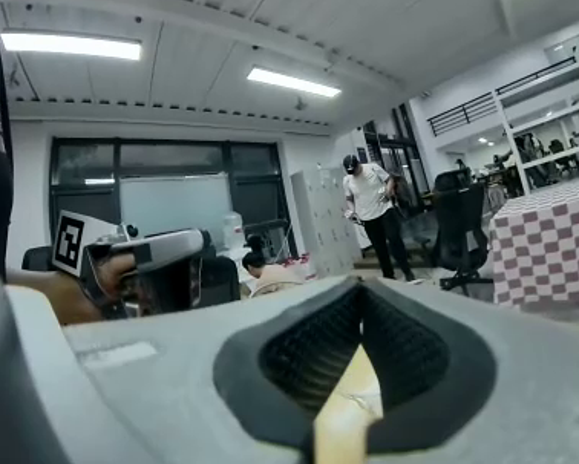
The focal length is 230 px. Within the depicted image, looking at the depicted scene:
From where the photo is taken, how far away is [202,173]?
12.259 feet

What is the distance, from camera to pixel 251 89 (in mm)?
2847

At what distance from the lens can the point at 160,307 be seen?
0.949 ft

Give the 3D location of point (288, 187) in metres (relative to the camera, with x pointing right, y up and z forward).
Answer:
(-0.029, 0.788, 4.211)

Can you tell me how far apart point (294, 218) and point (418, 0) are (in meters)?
3.75

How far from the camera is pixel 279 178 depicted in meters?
4.36

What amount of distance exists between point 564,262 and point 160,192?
173.64 inches

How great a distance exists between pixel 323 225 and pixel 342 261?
0.72m

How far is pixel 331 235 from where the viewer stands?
3961 millimetres

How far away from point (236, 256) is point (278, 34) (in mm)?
2680

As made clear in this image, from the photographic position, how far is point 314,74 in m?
2.63

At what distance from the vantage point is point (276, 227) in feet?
14.17

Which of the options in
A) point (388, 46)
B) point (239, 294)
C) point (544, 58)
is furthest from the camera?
point (544, 58)

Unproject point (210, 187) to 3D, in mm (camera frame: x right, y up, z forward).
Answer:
(-1295, 670, 3823)

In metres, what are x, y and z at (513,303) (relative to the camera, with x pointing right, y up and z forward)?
(1.331, -0.572, 1.063)

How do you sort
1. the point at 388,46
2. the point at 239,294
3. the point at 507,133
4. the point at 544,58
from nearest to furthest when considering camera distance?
the point at 239,294, the point at 507,133, the point at 388,46, the point at 544,58

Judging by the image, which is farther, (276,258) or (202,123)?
(276,258)

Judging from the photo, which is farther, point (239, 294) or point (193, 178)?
point (193, 178)

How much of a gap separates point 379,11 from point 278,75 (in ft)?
4.13

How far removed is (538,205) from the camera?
86.2 centimetres

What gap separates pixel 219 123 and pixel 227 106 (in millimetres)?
300

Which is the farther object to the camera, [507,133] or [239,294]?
[507,133]

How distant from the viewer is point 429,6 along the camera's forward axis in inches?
52.15
